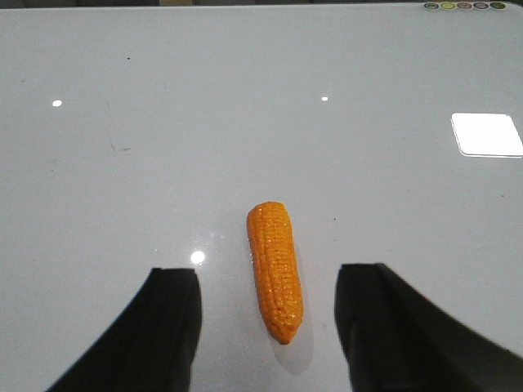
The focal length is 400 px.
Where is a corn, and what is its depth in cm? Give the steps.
Location: (270, 229)
Opposite edges: (265, 203), (287, 343)
Apparent size = √((287 − 265)² + (343 − 203)²) = 142 px
True size ≈ 13.1 cm
Depth = focal length × true size ÷ apparent size = 400 × 13.1 ÷ 142 = 36.9 cm
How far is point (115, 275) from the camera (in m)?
0.400
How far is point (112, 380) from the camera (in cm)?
7.1
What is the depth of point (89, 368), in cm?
7.4
